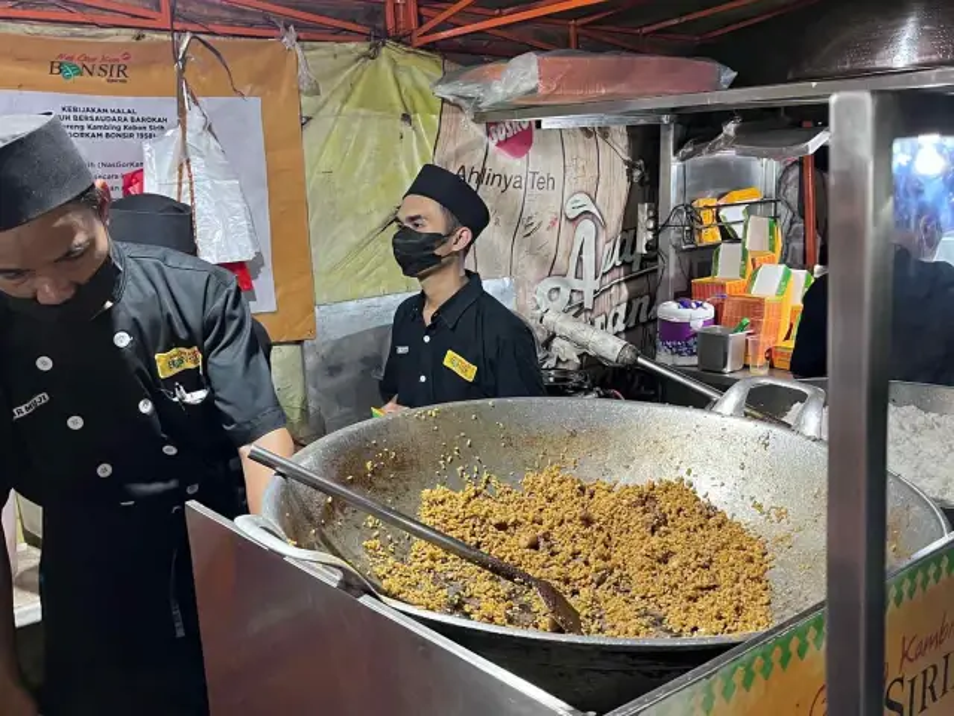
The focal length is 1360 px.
Please tell me the depth of the hanging plastic bag at pixel <203, 188> as seen from the camera. (Unit: m) Leave out the unit. Answer: 3.26
Figure out the length of the hanging plastic bag at pixel <203, 188>. (Unit: m) Leave out the unit. Answer: 0.36
If I'm looking through this camera, how far away is the black peci cap at pixel <452, 196> (m)? Leave out the unit. Answer: 3.33
Give me the depth of the black face mask at pixel <416, 251>. (Unit: m) Leave out the unit. Answer: 3.28
